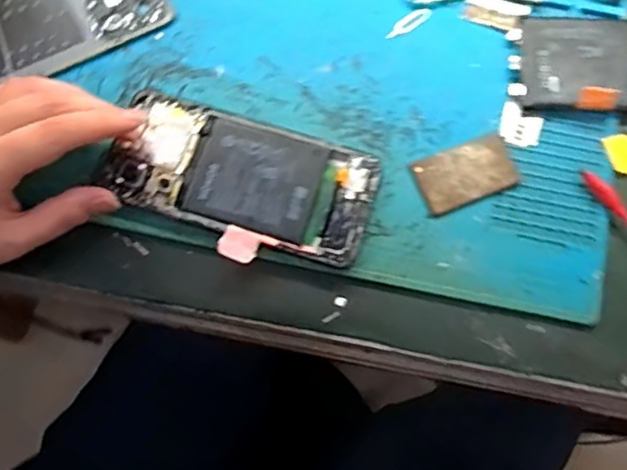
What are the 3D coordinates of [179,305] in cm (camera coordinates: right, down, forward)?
(-7.9, 4.1, 38.1)

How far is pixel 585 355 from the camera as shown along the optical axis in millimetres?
369

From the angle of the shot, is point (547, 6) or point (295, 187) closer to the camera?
point (295, 187)

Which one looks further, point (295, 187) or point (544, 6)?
point (544, 6)

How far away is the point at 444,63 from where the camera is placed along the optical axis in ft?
1.365

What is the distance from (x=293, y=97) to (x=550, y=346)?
21.6 centimetres

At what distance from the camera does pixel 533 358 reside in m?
0.367

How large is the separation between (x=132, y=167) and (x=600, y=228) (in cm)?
28.3

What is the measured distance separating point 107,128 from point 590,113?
11.41 inches

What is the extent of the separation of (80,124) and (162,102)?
0.235 feet

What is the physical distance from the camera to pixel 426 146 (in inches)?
15.77

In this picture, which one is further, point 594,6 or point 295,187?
point 594,6

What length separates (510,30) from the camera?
1.370 ft

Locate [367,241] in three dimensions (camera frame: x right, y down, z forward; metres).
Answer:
(0.032, 0.004, 0.382)

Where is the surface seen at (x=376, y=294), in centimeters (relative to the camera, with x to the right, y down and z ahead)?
(3.7, 3.5, 37.8)

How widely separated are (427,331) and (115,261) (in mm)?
187

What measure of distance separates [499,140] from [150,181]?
0.215 metres

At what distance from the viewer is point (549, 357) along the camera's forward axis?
1.207 ft

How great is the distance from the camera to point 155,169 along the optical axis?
388 millimetres

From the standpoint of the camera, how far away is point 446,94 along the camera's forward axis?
1.349 feet

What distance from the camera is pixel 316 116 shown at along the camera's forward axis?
16.00 inches
